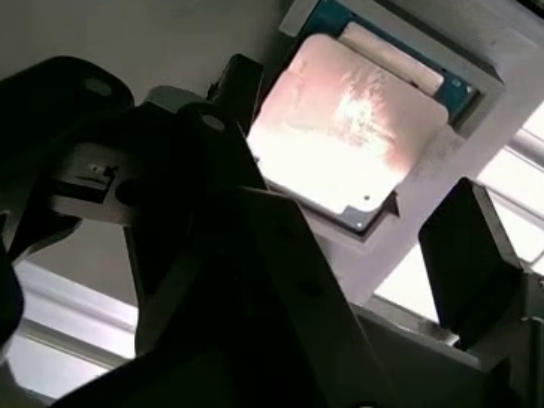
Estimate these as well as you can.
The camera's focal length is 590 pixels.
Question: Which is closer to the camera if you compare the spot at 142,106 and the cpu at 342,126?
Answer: the spot at 142,106

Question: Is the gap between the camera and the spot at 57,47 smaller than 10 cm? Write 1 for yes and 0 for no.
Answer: 0

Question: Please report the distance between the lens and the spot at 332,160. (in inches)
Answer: 6.2 in

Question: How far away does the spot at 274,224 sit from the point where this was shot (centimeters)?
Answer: 9.1 cm

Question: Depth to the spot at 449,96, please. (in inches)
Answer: 5.8 in

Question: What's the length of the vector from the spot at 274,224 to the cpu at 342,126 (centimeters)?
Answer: 6.6 cm

